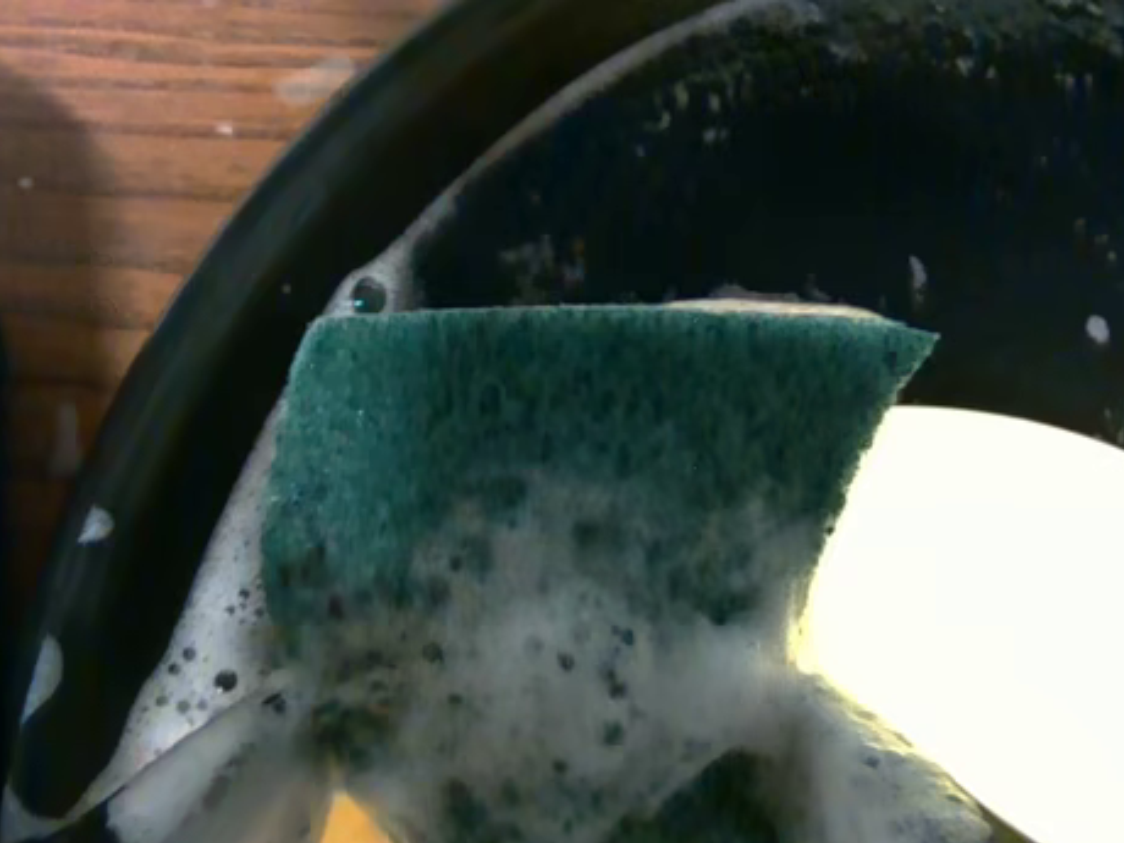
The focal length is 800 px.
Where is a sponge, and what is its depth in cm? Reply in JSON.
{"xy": [563, 472], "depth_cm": 9.5}
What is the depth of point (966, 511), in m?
0.133
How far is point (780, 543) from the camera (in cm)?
9.5
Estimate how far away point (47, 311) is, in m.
0.128
